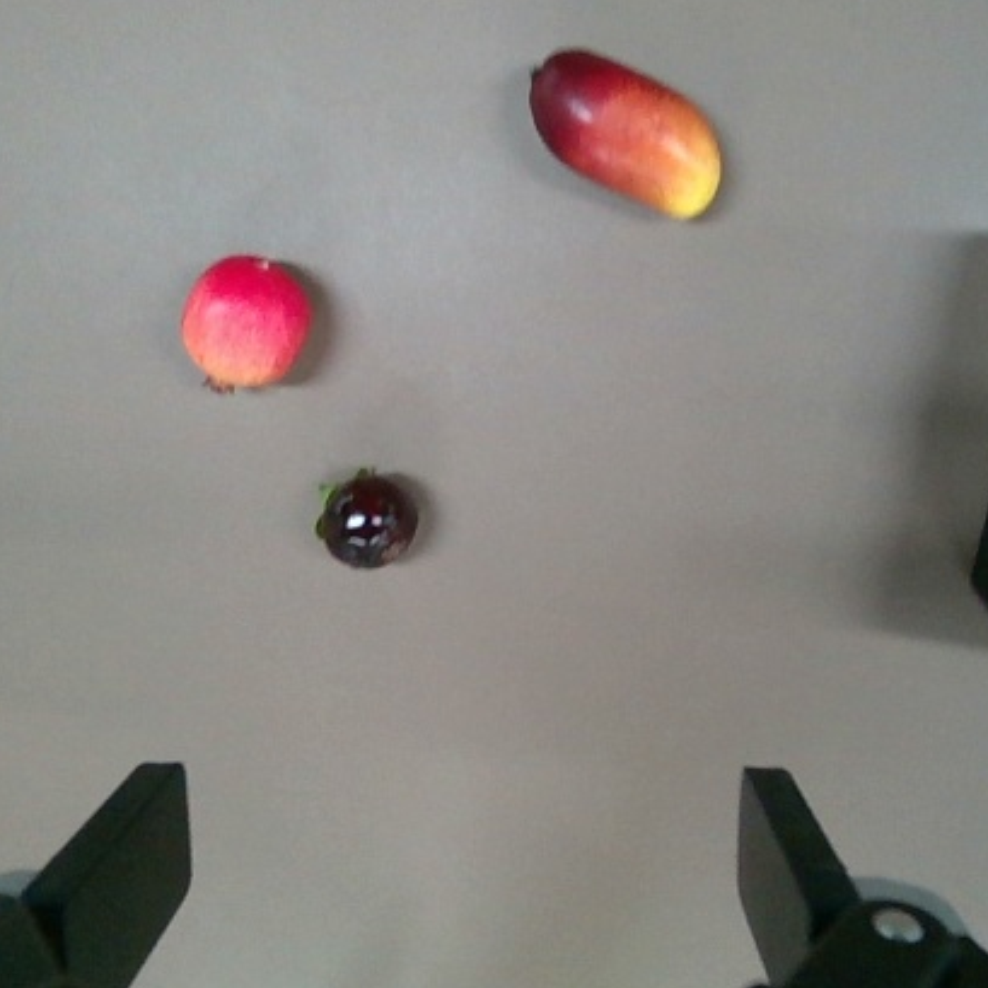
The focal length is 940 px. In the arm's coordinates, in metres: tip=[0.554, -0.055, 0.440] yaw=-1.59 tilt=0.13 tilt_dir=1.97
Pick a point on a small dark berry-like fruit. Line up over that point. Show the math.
Small dark berry-like fruit: at (365, 525)
Going straight down, the gripper lands at: (591, 460)
Error right in the picture ≈ -0.137 m
Error up in the picture ≈ -0.034 m
Picture right, in the arm's axes = (cos(yaw), sin(yaw)) = (cos(-1.59), sin(-1.59)) = (-0.019, -1.000)
Picture up, in the arm's axes = (-sin(yaw), cos(yaw)) = (1.000, -0.019)
Move = error right × picture right + error up × picture up = -0.137 × (-0.019, -1.000) + (-0.034) × (1.000, -0.019) = (-0.031, 0.138) m
Target = tip + move = (0.554, -0.055) + (-0.031, 0.138) = (0.523, 0.083) m
Distance to move = √((-0.031)² + 0.138²) = 0.141 m
Lined up to begin with (within 0.02 m)? 0.141 ≥ 0.02, so no
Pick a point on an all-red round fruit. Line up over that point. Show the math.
All-red round fruit: at (250, 307)
Going straight down, the gripper lands at: (591, 460)
Error right in the picture ≈ -0.195 m
Error up in the picture ≈ 0.099 m
Picture right, in the arm's axes = (cos(yaw), sin(yaw)) = (cos(-1.59), sin(-1.59)) = (-0.019, -1.000)
Picture up, in the arm's axes = (-sin(yaw), cos(yaw)) = (1.000, -0.019)
Move = error right × picture right + error up × picture up = -0.195 × (-0.019, -1.000) + 0.099 × (1.000, -0.019) = (0.103, 0.193) m
Target = tip + move = (0.554, -0.055) + (0.103, 0.193) = (0.657, 0.138) m
Distance to move = √(0.103² + 0.193²) = 0.219 m
Lined up to begin with (within 0.02 m)? 0.219 ≥ 0.02, so no
